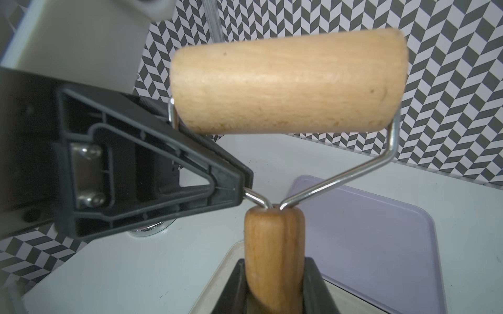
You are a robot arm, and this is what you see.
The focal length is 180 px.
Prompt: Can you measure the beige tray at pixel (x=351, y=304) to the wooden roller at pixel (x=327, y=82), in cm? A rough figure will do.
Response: 36

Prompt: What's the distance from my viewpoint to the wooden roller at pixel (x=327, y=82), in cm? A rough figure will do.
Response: 6

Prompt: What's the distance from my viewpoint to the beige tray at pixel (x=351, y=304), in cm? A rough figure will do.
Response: 29

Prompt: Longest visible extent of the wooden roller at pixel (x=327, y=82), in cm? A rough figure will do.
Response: 9

